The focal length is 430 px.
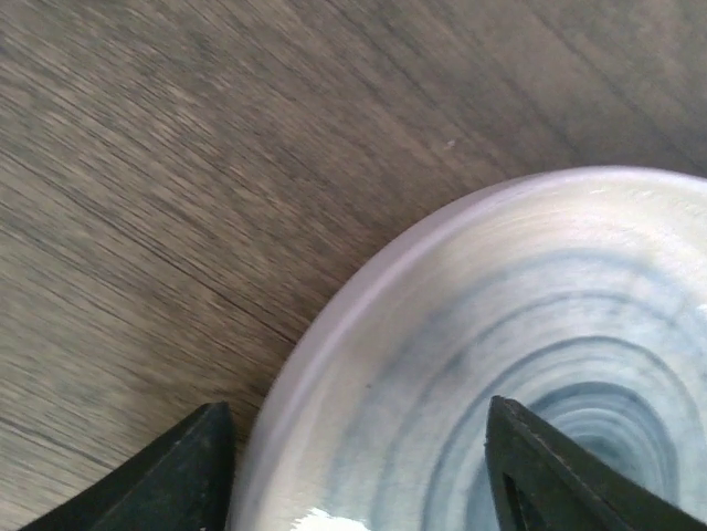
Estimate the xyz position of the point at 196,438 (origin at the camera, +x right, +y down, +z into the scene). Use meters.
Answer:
(-0.028, 0.029, 0.075)

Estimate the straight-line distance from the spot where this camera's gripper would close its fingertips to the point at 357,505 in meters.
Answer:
0.02

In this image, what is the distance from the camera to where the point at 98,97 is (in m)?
0.09

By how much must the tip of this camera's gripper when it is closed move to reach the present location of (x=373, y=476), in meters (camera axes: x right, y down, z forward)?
(0.003, 0.012, 0.003)

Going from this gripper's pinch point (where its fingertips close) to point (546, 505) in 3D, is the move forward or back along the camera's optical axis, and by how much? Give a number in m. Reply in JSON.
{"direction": "back", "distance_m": 0.028}

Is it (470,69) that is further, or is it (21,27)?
(470,69)

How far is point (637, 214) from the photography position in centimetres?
10.6

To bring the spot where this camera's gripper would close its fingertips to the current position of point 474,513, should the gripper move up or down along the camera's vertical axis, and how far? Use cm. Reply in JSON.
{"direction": "down", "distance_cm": 2.7}

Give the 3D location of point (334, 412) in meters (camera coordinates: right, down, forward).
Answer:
(-0.005, 0.030, 0.092)

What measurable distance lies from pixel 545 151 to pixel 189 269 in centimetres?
10.0

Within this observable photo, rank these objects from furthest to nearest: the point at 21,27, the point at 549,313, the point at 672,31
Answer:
the point at 672,31 > the point at 549,313 > the point at 21,27

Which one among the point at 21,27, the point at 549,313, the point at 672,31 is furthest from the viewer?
the point at 672,31

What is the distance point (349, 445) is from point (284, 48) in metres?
0.09

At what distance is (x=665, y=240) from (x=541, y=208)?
0.04 m

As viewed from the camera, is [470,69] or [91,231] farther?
[470,69]

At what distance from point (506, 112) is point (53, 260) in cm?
11.5

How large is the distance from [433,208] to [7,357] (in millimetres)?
100

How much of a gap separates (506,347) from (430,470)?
0.04m

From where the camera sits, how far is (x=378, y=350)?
0.09 m

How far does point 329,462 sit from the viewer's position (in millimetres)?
92

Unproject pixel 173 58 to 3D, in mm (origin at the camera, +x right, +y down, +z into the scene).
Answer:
(-40, -46, 93)

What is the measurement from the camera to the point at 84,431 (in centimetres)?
9.2

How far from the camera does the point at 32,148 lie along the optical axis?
0.09 meters

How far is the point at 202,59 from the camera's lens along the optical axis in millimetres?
94

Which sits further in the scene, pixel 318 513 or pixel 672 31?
pixel 672 31

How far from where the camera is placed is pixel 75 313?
0.09 meters

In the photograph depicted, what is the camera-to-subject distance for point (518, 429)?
0.08m
